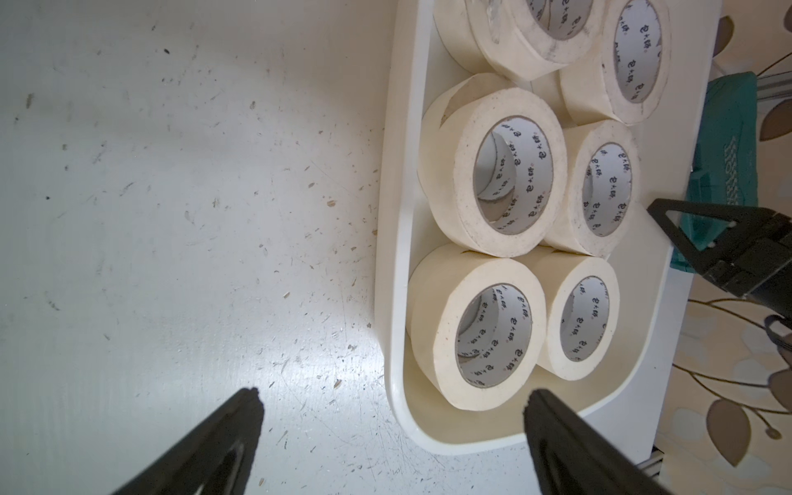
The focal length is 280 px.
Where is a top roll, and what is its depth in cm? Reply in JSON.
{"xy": [532, 36], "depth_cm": 19.1}
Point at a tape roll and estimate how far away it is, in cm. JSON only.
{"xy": [477, 318], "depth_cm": 29.9}
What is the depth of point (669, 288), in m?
0.501
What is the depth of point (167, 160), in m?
0.175
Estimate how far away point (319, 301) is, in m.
0.230
